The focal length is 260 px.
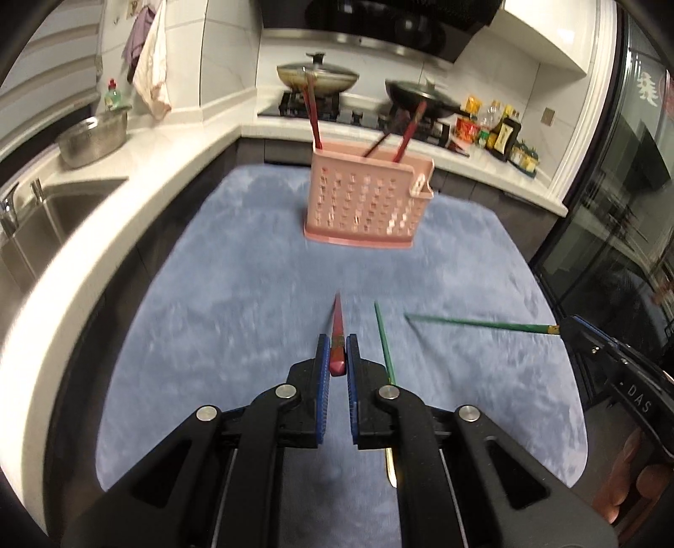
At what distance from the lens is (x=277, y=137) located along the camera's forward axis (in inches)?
26.44

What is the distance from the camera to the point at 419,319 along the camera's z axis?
0.330 m

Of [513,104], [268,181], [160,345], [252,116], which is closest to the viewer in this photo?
[160,345]

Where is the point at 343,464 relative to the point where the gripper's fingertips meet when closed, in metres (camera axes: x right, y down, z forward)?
(0.006, 0.147, 0.068)

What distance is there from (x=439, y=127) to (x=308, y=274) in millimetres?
959

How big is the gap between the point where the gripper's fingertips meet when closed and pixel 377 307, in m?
0.209

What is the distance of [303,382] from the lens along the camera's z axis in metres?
0.081

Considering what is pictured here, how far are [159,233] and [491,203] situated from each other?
3.311ft

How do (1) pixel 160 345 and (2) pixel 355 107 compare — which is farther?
(2) pixel 355 107

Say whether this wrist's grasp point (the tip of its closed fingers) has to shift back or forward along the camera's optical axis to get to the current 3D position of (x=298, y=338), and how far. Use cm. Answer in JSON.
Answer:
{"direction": "forward", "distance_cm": 15.5}

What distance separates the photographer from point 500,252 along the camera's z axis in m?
0.482

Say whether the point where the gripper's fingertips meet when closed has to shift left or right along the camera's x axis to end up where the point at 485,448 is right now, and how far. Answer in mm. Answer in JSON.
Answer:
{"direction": "right", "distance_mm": 36}

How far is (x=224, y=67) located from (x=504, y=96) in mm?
1349

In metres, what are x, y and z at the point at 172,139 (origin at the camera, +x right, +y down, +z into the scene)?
(-0.435, -0.355, 0.514)

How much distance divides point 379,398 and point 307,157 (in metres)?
0.775

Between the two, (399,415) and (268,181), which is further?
(268,181)

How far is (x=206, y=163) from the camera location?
0.499 m

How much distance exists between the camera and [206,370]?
23.7 centimetres

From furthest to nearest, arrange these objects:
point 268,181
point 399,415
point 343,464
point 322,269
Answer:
point 268,181 > point 322,269 > point 343,464 > point 399,415

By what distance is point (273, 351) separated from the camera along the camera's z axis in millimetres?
269

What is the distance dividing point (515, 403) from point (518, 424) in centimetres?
3.1

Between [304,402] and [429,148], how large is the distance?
859 millimetres

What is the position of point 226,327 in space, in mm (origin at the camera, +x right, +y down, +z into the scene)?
(-129, 63, 277)

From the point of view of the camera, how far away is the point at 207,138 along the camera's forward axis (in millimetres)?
523

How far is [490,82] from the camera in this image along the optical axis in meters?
0.891

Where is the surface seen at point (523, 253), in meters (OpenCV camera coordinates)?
(0.866, -0.094, 0.982)
